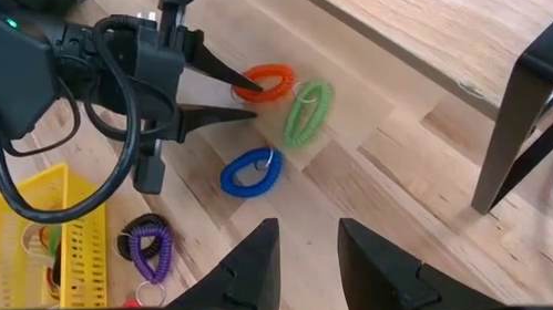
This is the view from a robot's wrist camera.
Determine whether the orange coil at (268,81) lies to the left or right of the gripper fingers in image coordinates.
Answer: Left
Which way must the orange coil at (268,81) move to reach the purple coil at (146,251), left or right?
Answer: Left
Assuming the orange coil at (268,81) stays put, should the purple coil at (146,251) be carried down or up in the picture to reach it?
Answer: Up
